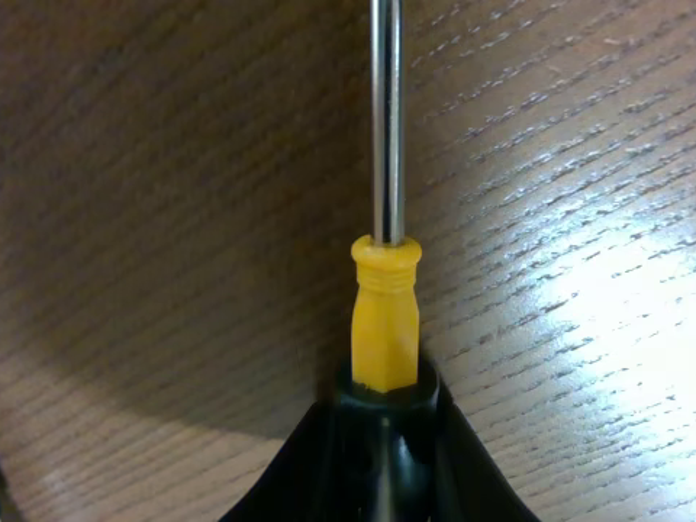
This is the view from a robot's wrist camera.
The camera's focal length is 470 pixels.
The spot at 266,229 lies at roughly 3 inches from the camera.
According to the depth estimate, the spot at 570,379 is 3 inches from the camera.
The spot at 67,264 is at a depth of 4 inches.
